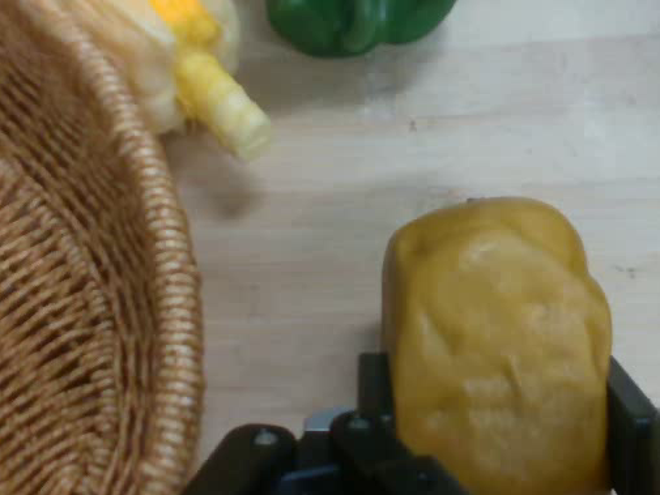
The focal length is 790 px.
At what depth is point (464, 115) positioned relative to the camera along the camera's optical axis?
254mm

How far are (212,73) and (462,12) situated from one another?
88 mm

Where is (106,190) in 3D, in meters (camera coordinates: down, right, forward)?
(-0.018, -0.069, 0.249)

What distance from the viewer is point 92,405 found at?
244 millimetres

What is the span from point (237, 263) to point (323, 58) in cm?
7.5

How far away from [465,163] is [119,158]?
4.40 inches

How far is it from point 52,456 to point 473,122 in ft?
0.546

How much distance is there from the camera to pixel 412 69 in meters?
0.260

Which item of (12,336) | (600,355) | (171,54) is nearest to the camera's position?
(600,355)

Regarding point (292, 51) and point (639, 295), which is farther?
point (292, 51)

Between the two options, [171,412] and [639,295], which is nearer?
[171,412]

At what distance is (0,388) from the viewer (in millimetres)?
252

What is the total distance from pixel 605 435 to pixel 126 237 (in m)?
0.155

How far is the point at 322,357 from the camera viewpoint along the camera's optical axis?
0.803 ft

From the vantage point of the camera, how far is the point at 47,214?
26.0 cm

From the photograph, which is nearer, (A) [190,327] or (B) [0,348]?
(A) [190,327]

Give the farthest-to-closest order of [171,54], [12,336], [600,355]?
[12,336]
[171,54]
[600,355]

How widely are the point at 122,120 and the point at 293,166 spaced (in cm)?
8.0

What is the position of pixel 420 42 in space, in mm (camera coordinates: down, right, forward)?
(-68, 30, 262)

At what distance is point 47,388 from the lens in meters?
0.248

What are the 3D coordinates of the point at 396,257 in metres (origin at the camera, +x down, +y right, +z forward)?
(0.002, 0.015, 0.182)

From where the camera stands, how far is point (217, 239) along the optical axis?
0.257 metres

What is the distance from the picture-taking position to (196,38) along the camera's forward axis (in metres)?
0.229
